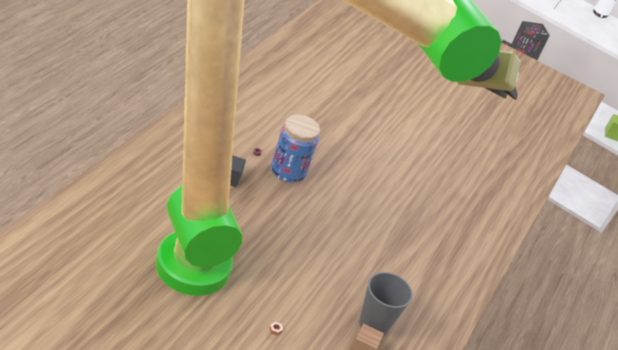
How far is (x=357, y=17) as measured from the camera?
94.99 inches

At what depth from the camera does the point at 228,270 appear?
5.197 ft

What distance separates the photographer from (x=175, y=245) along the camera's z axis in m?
1.59

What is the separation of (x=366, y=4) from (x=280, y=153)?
0.61 meters

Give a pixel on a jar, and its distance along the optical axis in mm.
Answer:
[295,149], 1786 mm

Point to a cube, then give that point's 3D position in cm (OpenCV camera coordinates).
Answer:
[367,339], at (9.8, 27.5, 154.1)

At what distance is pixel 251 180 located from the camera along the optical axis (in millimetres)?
1825

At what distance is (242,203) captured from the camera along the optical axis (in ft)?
5.80

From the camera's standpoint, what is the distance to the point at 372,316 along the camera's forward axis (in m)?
1.56

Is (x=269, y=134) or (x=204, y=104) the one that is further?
(x=269, y=134)

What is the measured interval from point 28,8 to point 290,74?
1632mm

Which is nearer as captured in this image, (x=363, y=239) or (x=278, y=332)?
(x=278, y=332)

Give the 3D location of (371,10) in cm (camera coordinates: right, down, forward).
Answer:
(8.5, -22.4, 125.4)

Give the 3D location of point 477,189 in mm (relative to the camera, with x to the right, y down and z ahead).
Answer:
(365, 31, 1991)

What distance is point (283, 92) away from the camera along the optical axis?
207.5 centimetres

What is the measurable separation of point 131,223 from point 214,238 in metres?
0.23

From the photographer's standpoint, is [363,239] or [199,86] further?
[363,239]

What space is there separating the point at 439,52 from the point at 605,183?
7.827 feet

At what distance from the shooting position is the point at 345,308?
1632 mm
